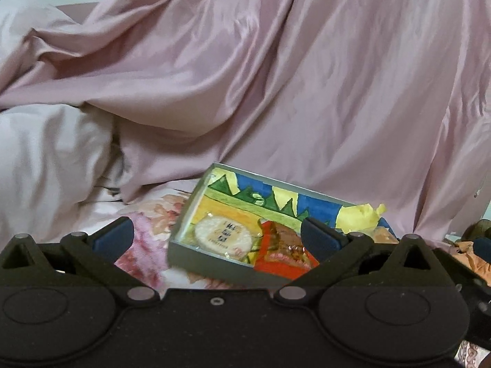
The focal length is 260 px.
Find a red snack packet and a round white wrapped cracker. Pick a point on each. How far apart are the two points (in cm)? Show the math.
Red snack packet: pixel (287, 259), depth ≈ 26.1 cm
Round white wrapped cracker: pixel (223, 235), depth ≈ 30.2 cm
Gap across the image ≈ 7.2 cm
Depth gap = 30.2 - 26.1 = 4.1 cm
Total distance = √(gap across the image² + depth gap²) = √(7.2² + 4.1²) = 8.3 cm
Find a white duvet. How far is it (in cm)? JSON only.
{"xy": [13, 161], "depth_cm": 19.8}
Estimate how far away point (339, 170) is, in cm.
53.9
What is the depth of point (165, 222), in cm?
33.4
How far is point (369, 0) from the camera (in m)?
0.45
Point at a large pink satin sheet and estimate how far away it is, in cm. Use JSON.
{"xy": [284, 56], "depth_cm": 42.2}
